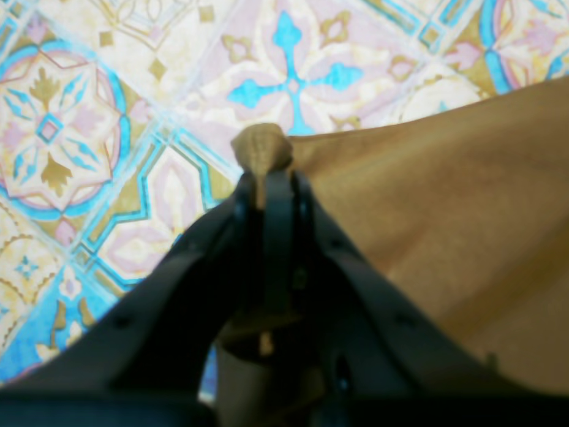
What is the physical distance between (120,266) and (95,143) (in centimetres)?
6.1

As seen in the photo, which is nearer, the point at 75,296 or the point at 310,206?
the point at 310,206

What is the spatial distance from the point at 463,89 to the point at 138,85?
0.146 m

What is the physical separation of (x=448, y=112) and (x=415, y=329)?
4.28 inches

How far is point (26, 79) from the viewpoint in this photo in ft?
0.532

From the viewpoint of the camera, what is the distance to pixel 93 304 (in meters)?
0.161

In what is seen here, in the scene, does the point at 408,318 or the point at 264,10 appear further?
the point at 264,10

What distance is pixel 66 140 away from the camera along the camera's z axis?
16.0 centimetres

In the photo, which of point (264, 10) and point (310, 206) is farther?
point (264, 10)

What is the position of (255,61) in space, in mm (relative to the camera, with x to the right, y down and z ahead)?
(-13, -69, 150)

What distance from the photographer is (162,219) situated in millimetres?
157

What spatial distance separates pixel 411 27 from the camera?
0.143 m

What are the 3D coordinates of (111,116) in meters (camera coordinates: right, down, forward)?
(-0.084, -0.047, 0.157)

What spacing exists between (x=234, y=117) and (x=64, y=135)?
8.7 cm

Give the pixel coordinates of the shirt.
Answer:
(517, 204)

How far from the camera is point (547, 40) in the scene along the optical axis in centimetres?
13.7

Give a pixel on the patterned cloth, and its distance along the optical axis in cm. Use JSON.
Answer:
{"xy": [51, 127], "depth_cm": 16.1}

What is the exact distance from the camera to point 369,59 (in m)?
0.145

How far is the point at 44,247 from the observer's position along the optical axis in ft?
0.536
